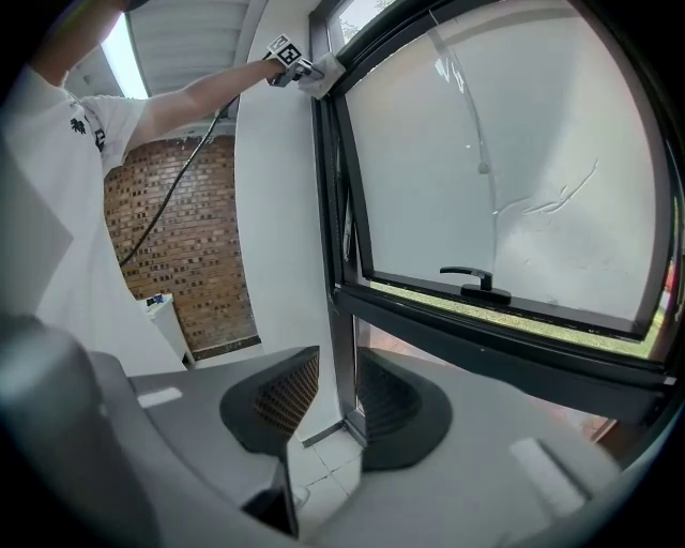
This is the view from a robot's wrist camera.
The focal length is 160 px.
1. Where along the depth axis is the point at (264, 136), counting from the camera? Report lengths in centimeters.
38.5 centimeters
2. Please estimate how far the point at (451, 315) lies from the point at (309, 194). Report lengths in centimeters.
50.7 centimeters
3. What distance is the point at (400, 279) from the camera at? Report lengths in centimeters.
45.9 centimeters
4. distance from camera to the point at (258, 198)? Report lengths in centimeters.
41.3 centimeters
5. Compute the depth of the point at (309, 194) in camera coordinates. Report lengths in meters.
0.495 meters
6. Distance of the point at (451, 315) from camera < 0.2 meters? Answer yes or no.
no
